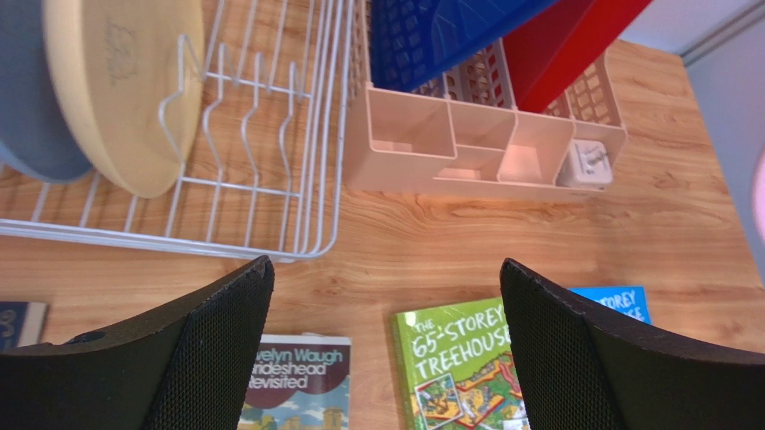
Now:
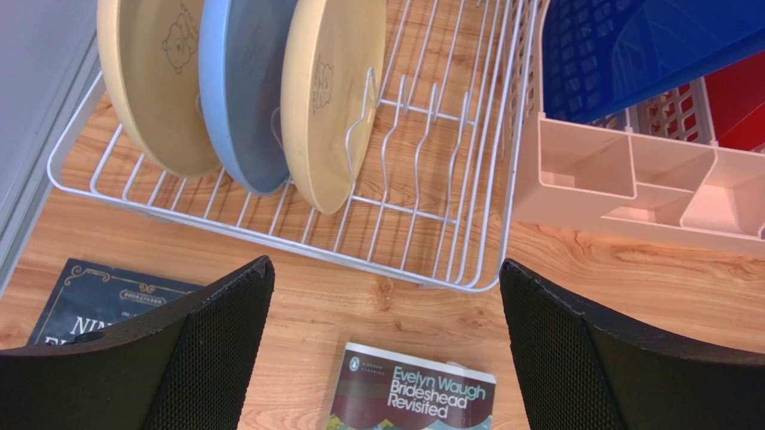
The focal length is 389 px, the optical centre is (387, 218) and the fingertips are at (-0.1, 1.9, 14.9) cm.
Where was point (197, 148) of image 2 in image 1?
out of view
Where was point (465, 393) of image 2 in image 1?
[323, 359]
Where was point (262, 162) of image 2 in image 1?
[58, 147]
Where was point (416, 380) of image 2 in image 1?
[272, 357]
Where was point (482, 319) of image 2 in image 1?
[336, 287]
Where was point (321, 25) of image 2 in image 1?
out of view
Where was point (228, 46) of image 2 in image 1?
out of view
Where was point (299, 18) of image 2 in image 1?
out of view
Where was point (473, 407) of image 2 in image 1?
[331, 371]
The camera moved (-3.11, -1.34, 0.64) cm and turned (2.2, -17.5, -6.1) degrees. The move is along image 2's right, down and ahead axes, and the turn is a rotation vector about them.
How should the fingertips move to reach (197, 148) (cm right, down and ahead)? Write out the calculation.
In image 1: out of view, so can't triangulate
Depth by eye ≈ 30.7 cm
Right of the camera = (x - centre x) * depth / focal length = (197 - 387) * 30.7 / 389 = -15.0 cm
Down from the camera = (y - centre y) * depth / focal length = (148 - 218) * 30.7 / 389 = -5.5 cm
Offset = (right, down, depth) - fingertips = (-15.0, -5.5, 30.7) - (-0.1, 1.9, 14.9) = (-14.9, -7.4, 15.8) cm
Would closing now pinch that exact spot? no
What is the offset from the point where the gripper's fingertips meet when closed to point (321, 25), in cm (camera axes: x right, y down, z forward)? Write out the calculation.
In image 1: out of view, so can't triangulate
Depth by eye ≈ 20.8 cm
Right of the camera = (x - centre x) * depth / focal length = (321 - 387) * 20.8 / 389 = -3.5 cm
Down from the camera = (y - centre y) * depth / focal length = (25 - 218) * 20.8 / 389 = -10.3 cm
Offset = (right, down, depth) - fingertips = (-3.5, -10.3, 20.8) - (-0.1, 1.9, 14.9) = (-3.4, -12.2, 5.9) cm
Would closing now pinch that exact spot? no
